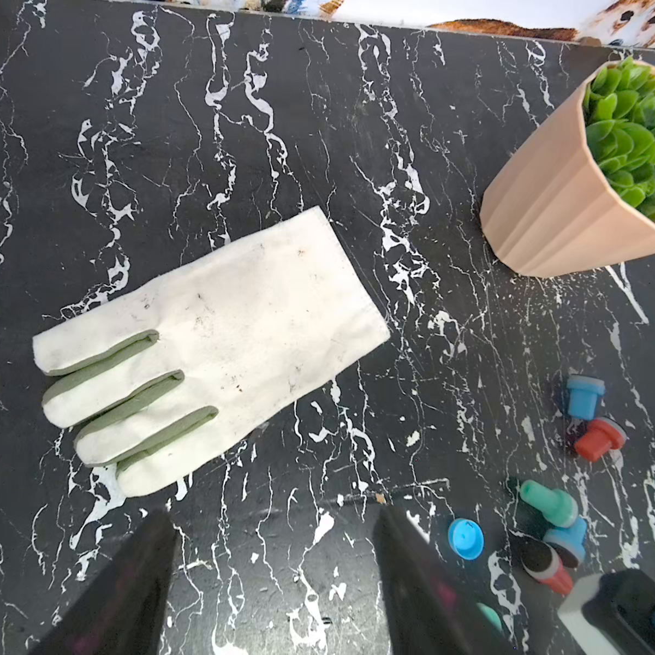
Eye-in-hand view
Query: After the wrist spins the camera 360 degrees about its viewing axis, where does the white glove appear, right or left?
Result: left
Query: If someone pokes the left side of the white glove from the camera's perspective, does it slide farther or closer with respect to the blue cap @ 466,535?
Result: closer
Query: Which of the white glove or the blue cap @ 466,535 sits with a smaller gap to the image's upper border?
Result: the white glove
